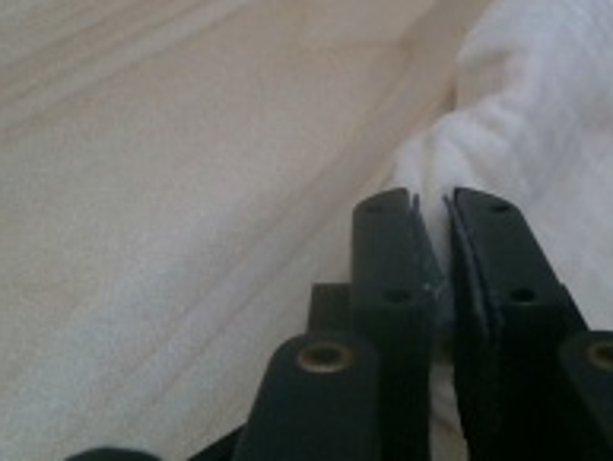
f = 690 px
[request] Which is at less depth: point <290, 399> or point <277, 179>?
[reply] point <290, 399>
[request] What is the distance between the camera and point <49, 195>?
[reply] roughly 108 mm
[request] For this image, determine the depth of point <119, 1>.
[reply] roughly 127 mm
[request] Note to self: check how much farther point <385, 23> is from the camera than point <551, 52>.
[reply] roughly 28 mm
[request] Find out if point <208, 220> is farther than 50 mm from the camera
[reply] yes
